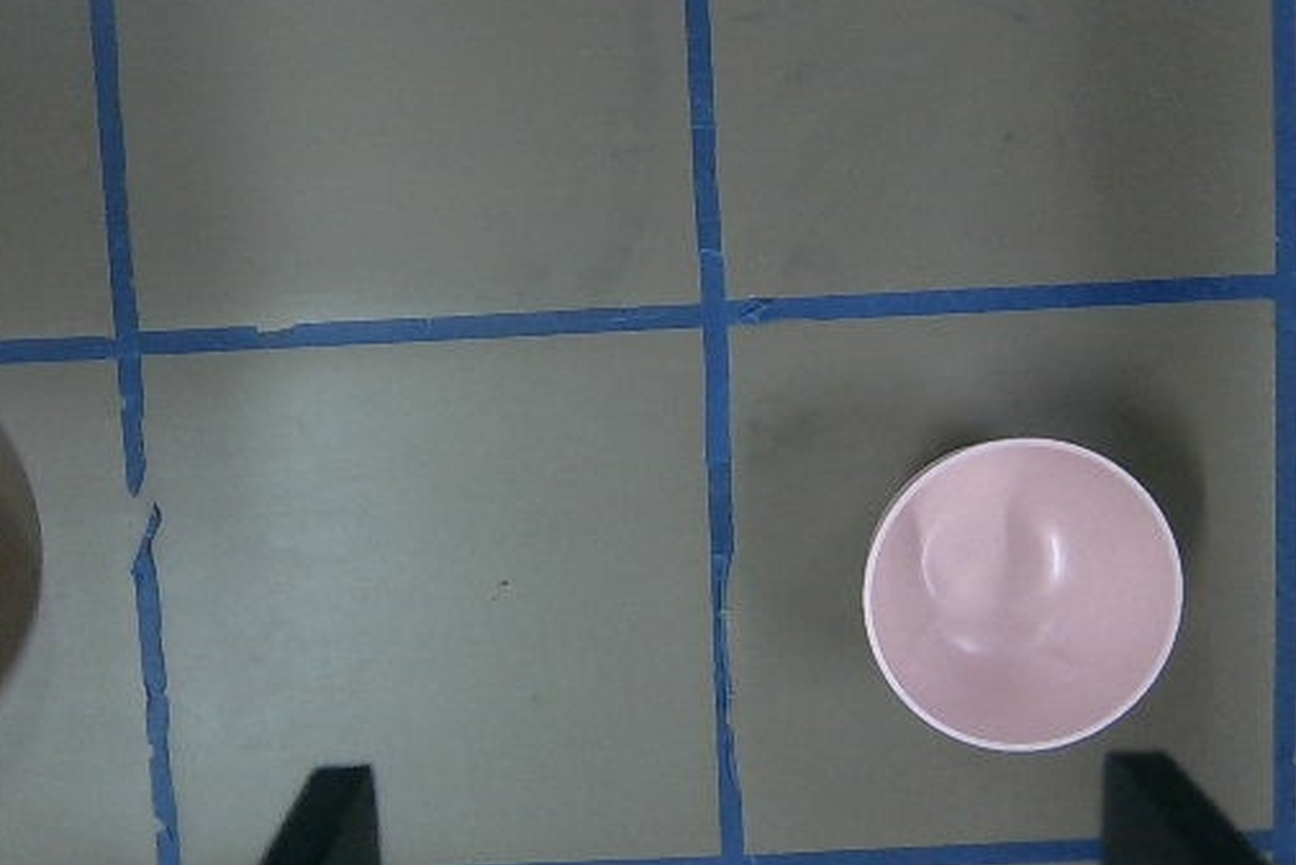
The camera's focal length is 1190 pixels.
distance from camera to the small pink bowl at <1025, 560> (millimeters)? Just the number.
499

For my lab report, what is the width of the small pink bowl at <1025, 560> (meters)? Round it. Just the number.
0.12

